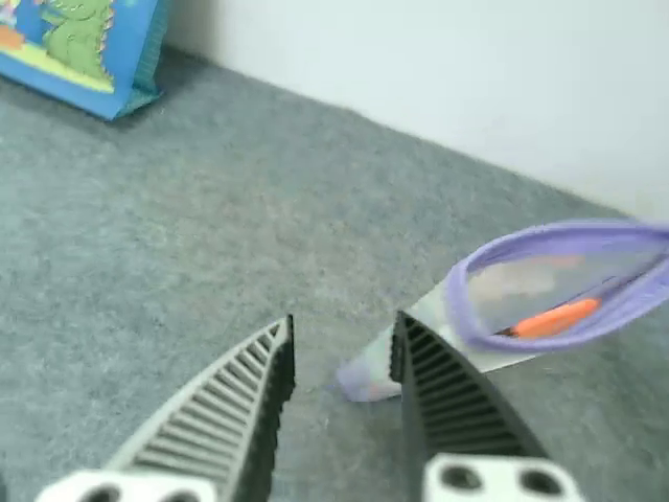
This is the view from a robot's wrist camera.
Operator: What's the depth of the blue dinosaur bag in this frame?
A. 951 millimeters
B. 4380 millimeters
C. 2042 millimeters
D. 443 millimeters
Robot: D.
